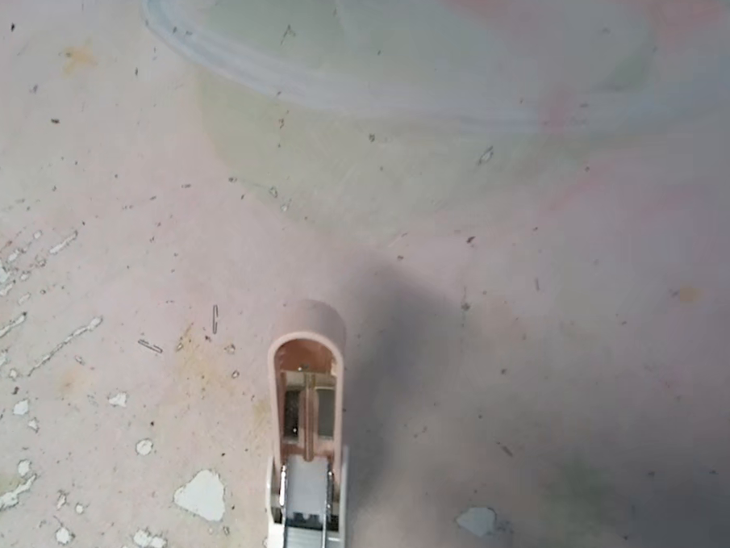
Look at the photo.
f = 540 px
1. Out of point <374, 156> and point <355, 457>, which is closer in? Answer in JSON.
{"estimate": "point <355, 457>"}
2. which one closer to camera, point <425, 393> or point <527, 26>? Answer in JSON.
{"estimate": "point <425, 393>"}
3. Which is closer to the camera if you compare point <335, 75> and point <719, 405>? Answer in JSON.
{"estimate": "point <719, 405>"}
4. How far back from the lens is point <475, 232> in millimeters? Answer in JSON.
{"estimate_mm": 241}
5. From point <425, 393>, how far is point <355, 457> in millimeters? Answer in JSON.
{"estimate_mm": 35}
